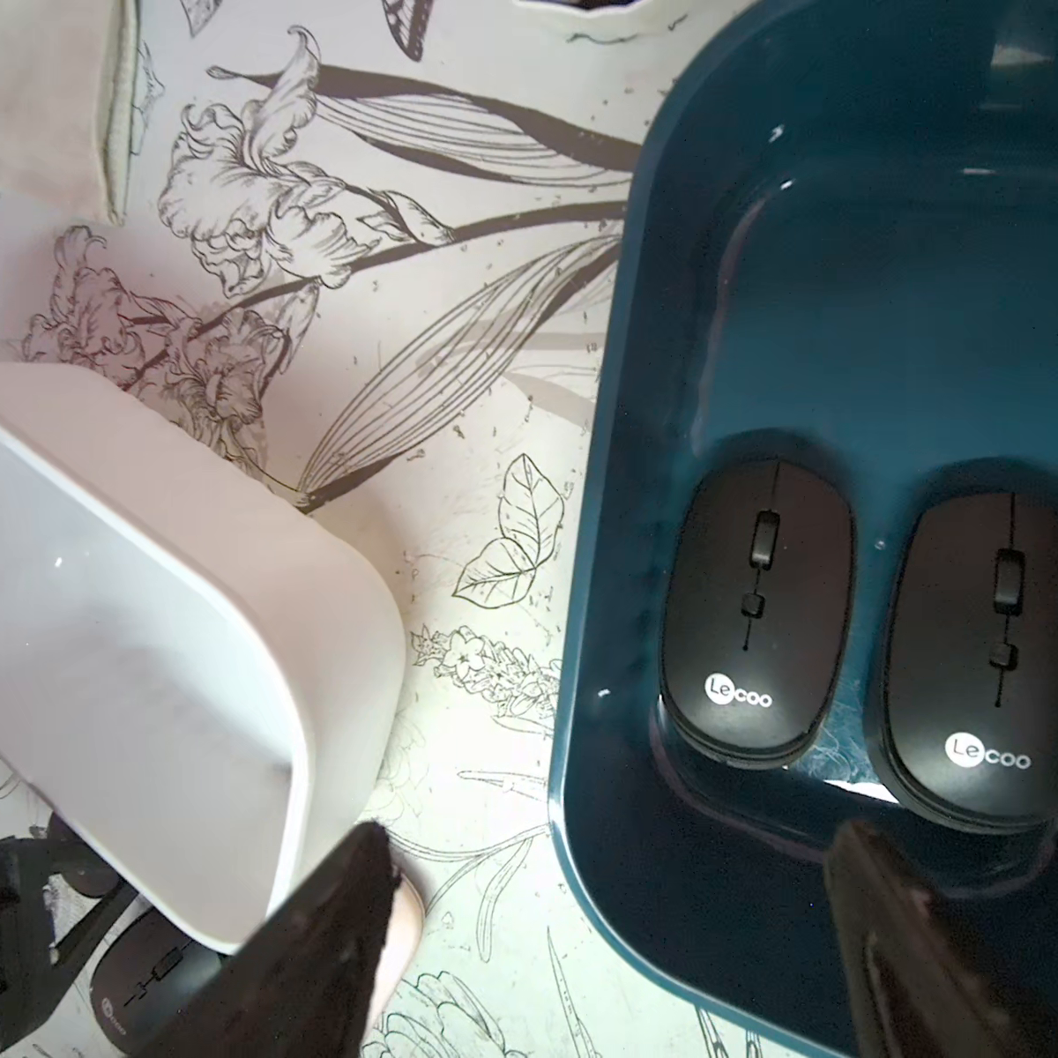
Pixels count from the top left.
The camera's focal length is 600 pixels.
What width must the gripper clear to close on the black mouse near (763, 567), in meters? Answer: Maybe 0.06 meters.
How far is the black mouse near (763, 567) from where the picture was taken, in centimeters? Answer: The camera is 19 centimeters from the black mouse near (763, 567).
